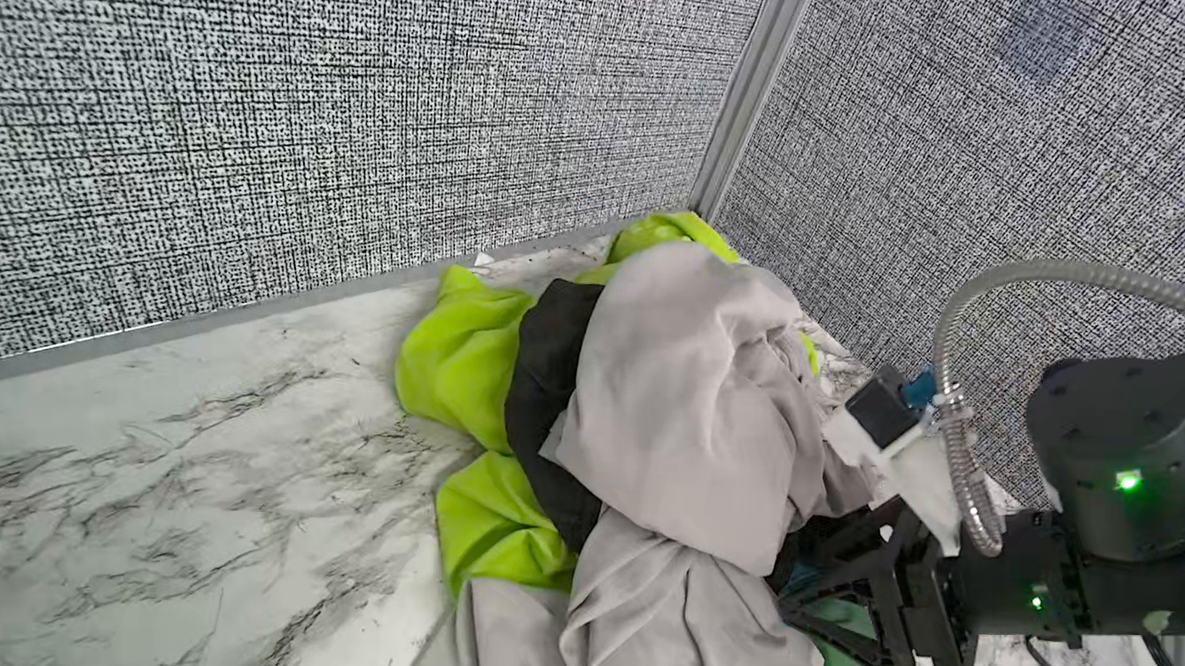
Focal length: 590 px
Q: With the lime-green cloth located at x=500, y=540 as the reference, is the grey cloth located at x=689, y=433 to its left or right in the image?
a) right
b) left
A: a
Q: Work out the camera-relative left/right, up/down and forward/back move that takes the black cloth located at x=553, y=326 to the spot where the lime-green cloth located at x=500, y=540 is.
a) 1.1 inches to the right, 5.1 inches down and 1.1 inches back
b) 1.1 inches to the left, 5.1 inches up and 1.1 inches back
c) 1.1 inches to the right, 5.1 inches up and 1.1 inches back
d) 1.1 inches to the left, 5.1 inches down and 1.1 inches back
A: d
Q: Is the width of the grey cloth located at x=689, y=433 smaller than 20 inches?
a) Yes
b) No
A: a
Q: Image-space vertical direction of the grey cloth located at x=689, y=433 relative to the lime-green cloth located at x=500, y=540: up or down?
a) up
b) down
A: a
